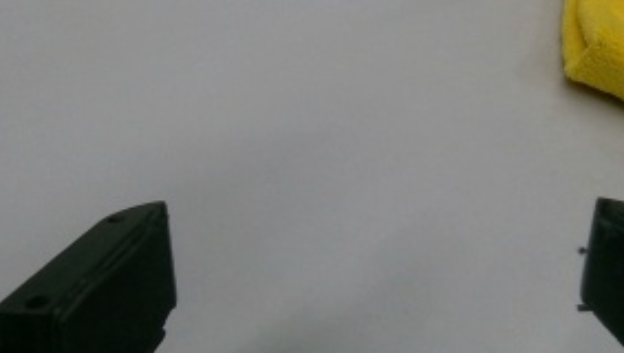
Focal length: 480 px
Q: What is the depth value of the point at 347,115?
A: 19.9 cm
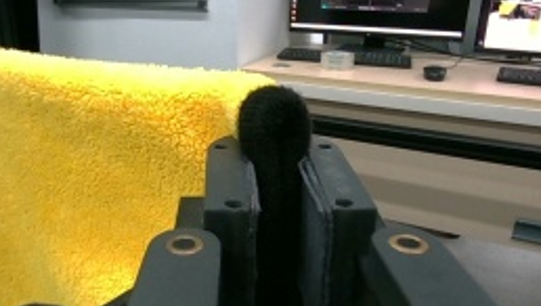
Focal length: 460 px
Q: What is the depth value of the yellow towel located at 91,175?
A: 13.2 cm
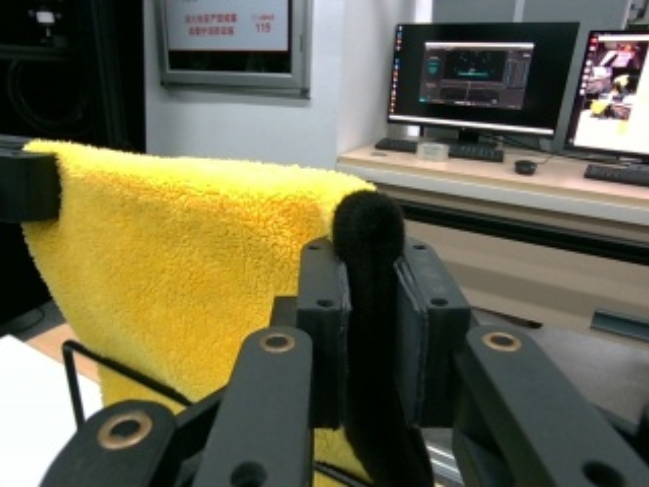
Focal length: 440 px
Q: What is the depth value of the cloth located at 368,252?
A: 9.1 cm
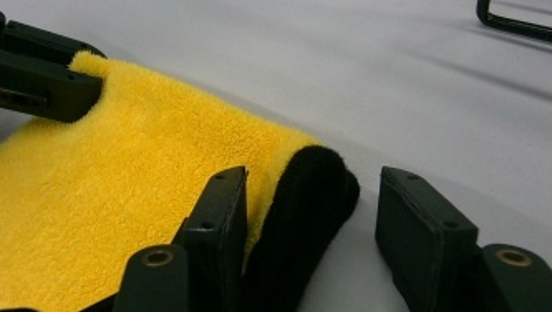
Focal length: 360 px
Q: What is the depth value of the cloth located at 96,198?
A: 12.5 cm
